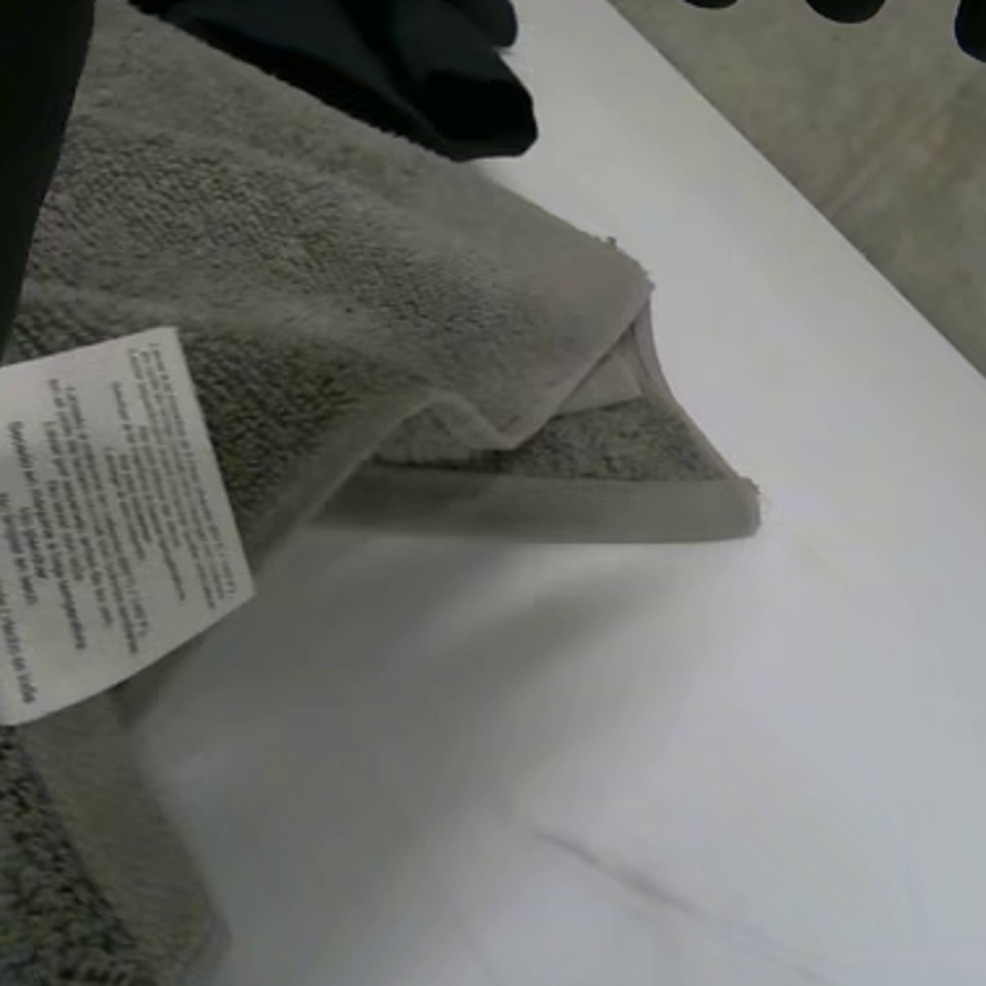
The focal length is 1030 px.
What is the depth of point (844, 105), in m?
0.689
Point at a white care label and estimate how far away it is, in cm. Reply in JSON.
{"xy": [79, 495], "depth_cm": 14.0}
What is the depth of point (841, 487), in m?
0.405
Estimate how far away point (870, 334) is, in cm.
56.2
